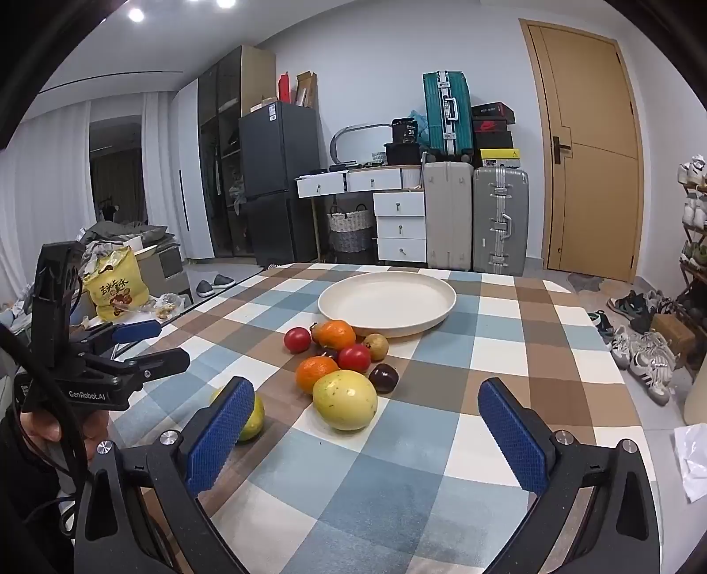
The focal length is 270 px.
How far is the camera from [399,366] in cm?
28.0

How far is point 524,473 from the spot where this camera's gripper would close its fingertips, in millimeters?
84

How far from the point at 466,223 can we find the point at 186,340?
1579 mm

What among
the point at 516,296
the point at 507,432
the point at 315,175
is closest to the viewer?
the point at 507,432

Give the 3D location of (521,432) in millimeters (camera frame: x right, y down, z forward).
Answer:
(49, 40, 69)

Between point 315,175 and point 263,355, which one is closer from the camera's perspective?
point 263,355

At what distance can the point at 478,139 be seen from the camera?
136.7 cm

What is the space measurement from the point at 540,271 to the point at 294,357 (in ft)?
6.72

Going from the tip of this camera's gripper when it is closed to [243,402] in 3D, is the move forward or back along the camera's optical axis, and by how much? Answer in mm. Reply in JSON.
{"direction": "back", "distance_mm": 35}

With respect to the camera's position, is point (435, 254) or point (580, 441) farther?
point (435, 254)

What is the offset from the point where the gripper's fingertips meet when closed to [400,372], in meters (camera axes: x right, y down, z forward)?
(0.033, 0.031, 0.143)

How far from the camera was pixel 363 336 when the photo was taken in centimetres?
33.8

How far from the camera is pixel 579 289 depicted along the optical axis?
140.8 centimetres

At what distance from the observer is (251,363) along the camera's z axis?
30.1 cm

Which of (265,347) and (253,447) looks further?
(265,347)

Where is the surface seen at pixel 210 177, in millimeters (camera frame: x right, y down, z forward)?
(-1677, -1382, 2319)

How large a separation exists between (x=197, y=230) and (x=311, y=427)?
3.38m

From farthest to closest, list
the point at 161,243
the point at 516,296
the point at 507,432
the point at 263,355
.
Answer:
the point at 161,243 > the point at 516,296 > the point at 263,355 > the point at 507,432

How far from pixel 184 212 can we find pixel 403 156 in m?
2.77

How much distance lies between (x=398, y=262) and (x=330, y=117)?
1.49 metres

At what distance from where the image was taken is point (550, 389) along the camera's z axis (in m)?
0.21

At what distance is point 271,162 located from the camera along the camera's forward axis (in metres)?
1.88

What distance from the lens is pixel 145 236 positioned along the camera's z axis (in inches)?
49.47

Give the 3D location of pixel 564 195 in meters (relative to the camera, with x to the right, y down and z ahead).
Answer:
(1.471, -0.830, 1.504)

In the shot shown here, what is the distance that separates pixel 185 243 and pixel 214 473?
12.436 ft

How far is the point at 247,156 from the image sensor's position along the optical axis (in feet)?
6.39

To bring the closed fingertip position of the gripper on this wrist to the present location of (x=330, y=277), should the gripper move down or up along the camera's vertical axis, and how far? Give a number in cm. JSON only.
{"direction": "up", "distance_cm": 9.7}
